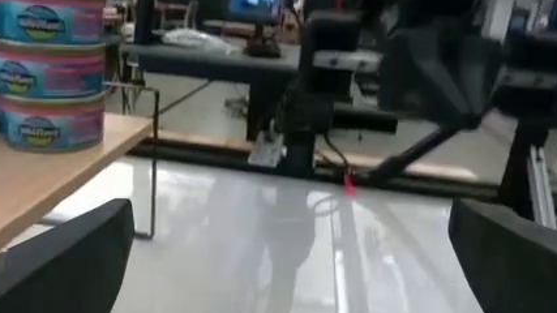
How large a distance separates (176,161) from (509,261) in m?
0.685

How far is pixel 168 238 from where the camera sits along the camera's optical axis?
1.632 feet

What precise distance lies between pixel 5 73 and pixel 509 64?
1.179 ft

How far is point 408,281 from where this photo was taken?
47.8cm

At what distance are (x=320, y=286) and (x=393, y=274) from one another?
0.310 feet

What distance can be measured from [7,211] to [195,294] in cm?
21.8

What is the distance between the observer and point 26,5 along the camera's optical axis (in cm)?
27.7

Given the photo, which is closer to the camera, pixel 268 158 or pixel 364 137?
pixel 268 158

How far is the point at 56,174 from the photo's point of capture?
287mm

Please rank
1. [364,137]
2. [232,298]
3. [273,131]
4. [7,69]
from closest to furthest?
[7,69], [232,298], [273,131], [364,137]

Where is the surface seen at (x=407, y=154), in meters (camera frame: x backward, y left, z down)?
(-0.707, -0.211, -0.004)

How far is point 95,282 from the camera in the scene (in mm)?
86

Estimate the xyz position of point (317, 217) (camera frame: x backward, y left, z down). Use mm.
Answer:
(-598, -53, 84)

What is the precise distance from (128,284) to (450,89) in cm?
33.6

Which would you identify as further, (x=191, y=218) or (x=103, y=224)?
(x=191, y=218)

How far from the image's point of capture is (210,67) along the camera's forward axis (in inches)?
41.94

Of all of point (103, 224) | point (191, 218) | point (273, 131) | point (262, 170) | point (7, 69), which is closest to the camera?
point (103, 224)

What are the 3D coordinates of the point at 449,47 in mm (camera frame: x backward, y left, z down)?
(-275, -109, -70)

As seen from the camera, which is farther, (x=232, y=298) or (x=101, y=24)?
(x=232, y=298)

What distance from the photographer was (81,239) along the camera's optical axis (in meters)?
0.079

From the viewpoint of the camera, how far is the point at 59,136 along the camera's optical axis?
0.318 m

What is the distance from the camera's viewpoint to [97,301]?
3.42 inches

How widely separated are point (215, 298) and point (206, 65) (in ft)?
2.511
